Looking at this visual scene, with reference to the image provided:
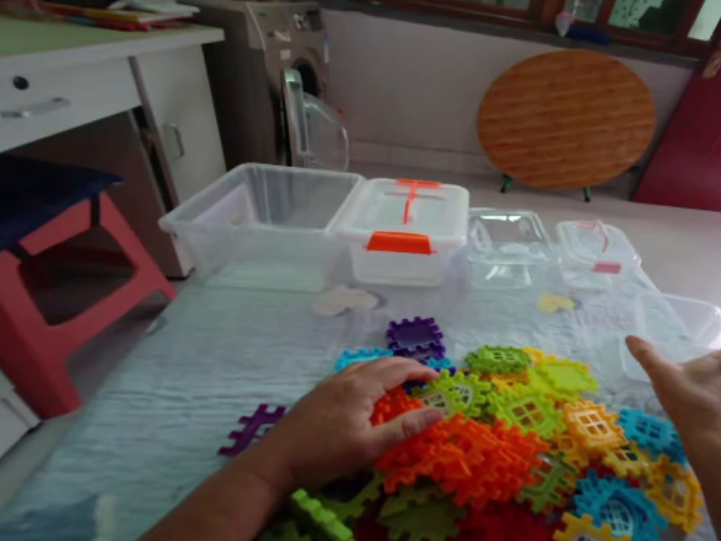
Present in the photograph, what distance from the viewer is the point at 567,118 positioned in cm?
169.7

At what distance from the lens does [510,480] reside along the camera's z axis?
1.055 ft

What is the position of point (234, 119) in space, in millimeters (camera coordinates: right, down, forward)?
(-353, -590, 1437)

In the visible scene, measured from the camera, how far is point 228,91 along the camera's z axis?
4.552 ft

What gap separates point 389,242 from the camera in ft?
1.689

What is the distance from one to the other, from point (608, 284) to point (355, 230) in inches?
14.49

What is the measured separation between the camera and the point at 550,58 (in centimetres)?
157.7

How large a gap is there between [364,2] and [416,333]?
1.922m

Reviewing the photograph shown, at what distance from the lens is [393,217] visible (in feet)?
1.899

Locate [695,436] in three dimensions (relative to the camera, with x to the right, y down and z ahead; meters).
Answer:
(0.252, 0.176, 0.312)

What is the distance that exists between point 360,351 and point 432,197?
0.281 meters

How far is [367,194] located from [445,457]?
42.5 centimetres

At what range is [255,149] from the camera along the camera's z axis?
149.0cm

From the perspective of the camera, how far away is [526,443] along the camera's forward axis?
1.110 feet

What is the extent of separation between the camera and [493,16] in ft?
5.564

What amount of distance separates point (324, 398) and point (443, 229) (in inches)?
10.71

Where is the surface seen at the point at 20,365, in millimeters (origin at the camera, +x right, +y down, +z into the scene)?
(-517, 192, 989)
